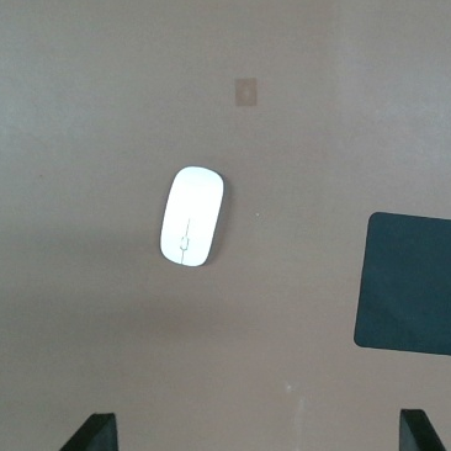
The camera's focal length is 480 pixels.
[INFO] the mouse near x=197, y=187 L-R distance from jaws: left by 3.7 in
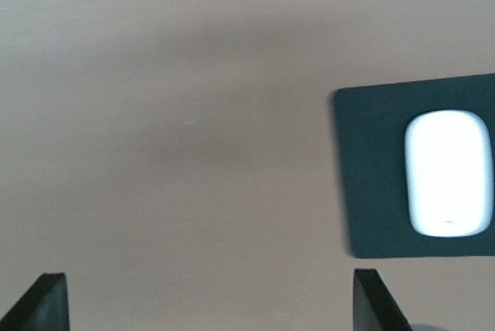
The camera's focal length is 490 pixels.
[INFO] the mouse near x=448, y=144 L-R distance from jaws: right by 7.0 in
